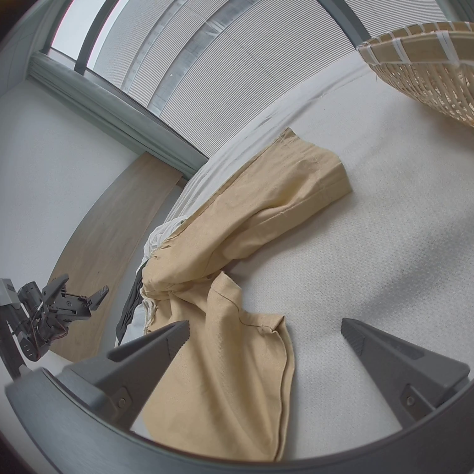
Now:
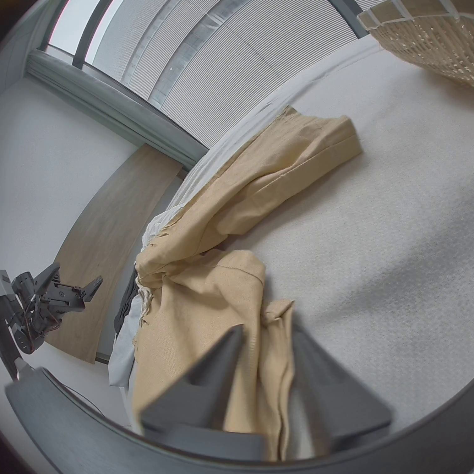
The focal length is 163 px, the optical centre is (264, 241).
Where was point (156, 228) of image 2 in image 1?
[158, 239]
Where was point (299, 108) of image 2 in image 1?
[297, 130]
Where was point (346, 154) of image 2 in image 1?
[338, 194]
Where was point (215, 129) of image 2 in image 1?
[215, 138]
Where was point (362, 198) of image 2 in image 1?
[349, 236]
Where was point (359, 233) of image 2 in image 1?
[344, 268]
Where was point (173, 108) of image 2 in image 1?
[174, 117]
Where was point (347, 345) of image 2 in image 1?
[331, 355]
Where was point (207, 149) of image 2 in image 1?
[206, 158]
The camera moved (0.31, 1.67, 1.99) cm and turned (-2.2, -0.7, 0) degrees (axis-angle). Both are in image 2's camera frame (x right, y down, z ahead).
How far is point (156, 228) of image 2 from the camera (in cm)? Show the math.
Match in image 1: (158, 239)
Lens distortion: too large to triangulate
Estimated depth ≈ 49.8 cm
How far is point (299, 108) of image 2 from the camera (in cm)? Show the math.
Match in image 1: (297, 130)
Lens distortion: too large to triangulate
Estimated depth ≈ 22.4 cm
